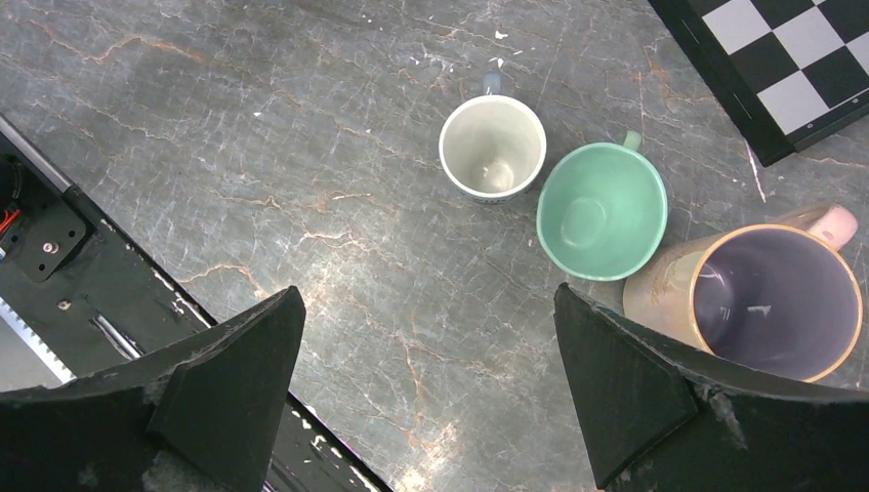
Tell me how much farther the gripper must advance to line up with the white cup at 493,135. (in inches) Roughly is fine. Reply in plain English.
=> Along the gripper's pointing direction, the white cup at 493,135 lies ahead of the fingertips by 7 inches.
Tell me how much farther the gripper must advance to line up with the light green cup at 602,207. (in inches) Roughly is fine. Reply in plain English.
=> Along the gripper's pointing direction, the light green cup at 602,207 lies ahead of the fingertips by 7 inches.
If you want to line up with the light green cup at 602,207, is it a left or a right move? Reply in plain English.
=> Relative to my fingers, the light green cup at 602,207 is on my right.
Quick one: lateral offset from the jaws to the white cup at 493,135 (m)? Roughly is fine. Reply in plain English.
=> Relative to the jaws, the side-to-side position of the white cup at 493,135 is 0.05 metres right.
